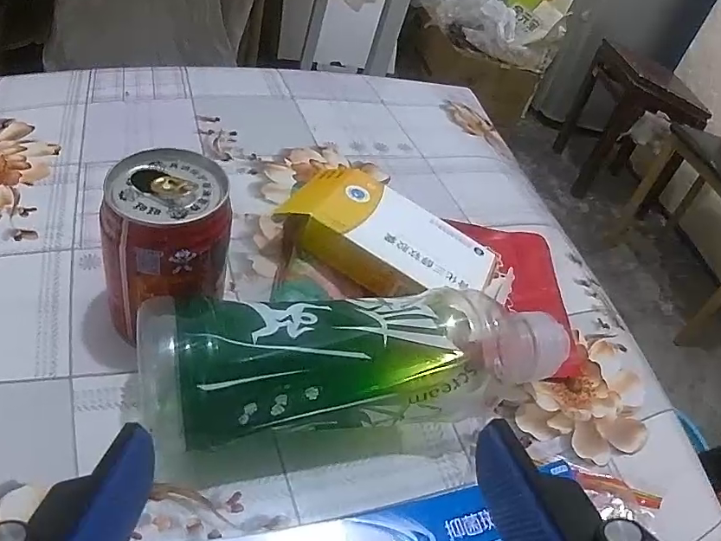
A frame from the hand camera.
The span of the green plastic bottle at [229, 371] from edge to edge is 5.9 cm.
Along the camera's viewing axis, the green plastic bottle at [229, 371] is 20.5 cm out.
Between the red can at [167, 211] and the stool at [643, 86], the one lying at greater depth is the stool.
